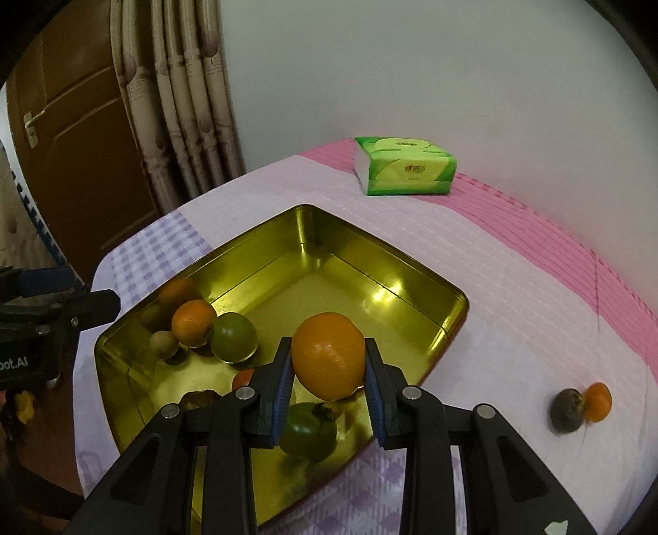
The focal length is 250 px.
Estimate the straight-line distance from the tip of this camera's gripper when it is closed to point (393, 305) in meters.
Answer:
0.10

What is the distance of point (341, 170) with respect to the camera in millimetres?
389

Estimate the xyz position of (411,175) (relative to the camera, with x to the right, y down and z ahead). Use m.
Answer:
(0.114, -0.140, 0.308)

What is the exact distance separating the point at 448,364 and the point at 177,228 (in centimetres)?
35.8

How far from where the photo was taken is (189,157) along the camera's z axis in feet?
2.76

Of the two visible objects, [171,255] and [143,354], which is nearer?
[143,354]

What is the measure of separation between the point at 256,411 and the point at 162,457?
35mm

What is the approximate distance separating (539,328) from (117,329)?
370 mm

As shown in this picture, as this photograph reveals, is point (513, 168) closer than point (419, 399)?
No

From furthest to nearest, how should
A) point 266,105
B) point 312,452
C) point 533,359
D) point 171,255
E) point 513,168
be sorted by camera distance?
point 266,105 > point 513,168 > point 171,255 > point 533,359 > point 312,452

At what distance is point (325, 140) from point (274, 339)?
0.59 m

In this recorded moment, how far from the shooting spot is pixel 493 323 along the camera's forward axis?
0.610 ft

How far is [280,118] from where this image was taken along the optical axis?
668 millimetres

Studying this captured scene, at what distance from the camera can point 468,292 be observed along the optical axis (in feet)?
0.69

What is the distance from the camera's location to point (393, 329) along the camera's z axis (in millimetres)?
191

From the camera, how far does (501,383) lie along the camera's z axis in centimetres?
14.9

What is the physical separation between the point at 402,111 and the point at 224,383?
1.693 feet

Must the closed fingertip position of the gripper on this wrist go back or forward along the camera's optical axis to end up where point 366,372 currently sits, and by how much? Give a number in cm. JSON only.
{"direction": "back", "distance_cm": 2.7}

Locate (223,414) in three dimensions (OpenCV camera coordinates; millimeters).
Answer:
(-32, 41, 64)

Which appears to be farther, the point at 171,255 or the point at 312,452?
the point at 171,255

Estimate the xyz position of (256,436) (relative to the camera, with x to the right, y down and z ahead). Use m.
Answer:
(-0.021, 0.047, 0.063)

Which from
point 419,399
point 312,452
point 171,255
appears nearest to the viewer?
point 419,399

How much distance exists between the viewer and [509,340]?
0.566 feet

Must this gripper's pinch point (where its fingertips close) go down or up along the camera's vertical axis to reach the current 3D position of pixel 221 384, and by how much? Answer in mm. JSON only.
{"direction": "down", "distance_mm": 41}

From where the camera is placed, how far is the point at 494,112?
10.76 inches

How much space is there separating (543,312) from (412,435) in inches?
9.10

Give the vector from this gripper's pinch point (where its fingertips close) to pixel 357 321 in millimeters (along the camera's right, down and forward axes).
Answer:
(23, -3, 69)
